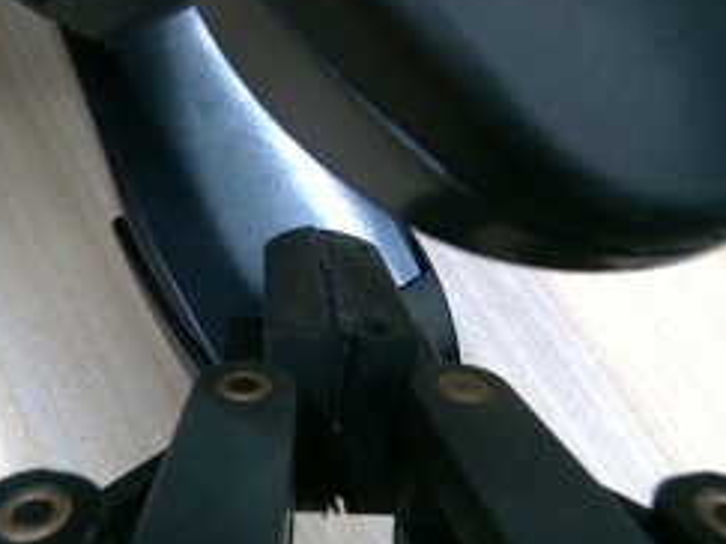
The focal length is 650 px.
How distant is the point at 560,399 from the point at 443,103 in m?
0.113

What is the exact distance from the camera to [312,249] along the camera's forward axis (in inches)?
3.45

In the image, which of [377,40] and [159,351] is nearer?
[377,40]

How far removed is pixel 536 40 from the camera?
0.038 metres

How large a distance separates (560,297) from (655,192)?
11.2 centimetres

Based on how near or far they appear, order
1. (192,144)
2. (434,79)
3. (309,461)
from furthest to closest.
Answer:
1. (192,144)
2. (309,461)
3. (434,79)

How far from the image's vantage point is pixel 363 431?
6.8 cm

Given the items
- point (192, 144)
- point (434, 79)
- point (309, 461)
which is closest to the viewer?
point (434, 79)

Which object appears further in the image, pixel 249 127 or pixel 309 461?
pixel 249 127

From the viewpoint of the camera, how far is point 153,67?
4.84 inches

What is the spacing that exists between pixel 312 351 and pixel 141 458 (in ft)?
0.207

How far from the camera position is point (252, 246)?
11.6 cm

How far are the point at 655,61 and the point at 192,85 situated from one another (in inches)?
3.93

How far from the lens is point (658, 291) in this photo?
0.155 m

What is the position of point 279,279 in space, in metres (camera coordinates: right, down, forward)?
(-0.011, 0.001, 0.080)

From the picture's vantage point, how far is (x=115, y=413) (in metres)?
0.114

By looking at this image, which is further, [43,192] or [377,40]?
[43,192]

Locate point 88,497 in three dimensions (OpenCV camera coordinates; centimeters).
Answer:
(-2.1, 1.8, 4.9)

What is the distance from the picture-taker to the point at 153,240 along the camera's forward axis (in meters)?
0.115

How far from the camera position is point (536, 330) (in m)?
0.143

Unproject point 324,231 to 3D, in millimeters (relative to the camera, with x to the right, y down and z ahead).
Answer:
(-6, -6, 93)

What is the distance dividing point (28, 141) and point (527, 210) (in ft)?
0.389
